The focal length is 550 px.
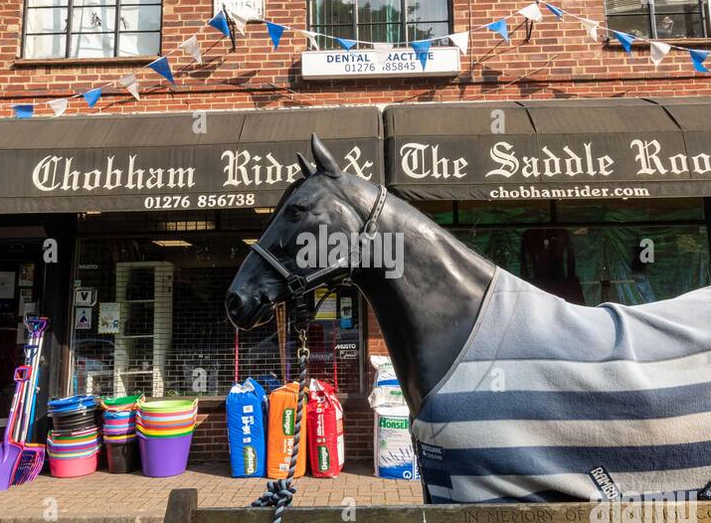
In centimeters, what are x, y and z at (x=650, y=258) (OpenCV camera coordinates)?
(375, -2, 712)

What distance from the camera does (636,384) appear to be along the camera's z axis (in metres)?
1.84

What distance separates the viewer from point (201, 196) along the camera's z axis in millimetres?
5697

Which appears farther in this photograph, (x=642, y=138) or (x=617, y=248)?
(x=617, y=248)

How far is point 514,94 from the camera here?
7331mm

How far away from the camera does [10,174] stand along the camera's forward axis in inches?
234

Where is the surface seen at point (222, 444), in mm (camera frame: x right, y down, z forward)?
(-1716, 2367, 6944)

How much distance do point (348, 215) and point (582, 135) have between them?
425 centimetres

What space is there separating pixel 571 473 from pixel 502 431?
0.87ft

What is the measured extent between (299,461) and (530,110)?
4712 mm

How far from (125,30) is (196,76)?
138 centimetres

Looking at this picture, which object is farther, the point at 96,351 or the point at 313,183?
the point at 96,351

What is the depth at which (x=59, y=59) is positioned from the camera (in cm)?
772

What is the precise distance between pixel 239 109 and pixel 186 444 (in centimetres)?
423

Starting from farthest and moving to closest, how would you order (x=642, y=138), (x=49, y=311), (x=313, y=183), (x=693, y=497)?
(x=49, y=311), (x=642, y=138), (x=313, y=183), (x=693, y=497)

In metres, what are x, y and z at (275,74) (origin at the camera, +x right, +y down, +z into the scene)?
(-1.07, -2.46, 7.54)

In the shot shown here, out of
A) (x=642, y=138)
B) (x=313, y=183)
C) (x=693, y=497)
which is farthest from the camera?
(x=642, y=138)

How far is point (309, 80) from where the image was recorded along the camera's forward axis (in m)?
7.46

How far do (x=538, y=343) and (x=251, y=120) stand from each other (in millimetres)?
5303

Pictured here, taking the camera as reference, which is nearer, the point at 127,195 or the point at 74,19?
the point at 127,195

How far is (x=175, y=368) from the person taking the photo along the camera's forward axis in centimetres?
722

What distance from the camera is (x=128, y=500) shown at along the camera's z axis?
5309 millimetres

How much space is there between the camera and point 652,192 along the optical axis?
5509mm
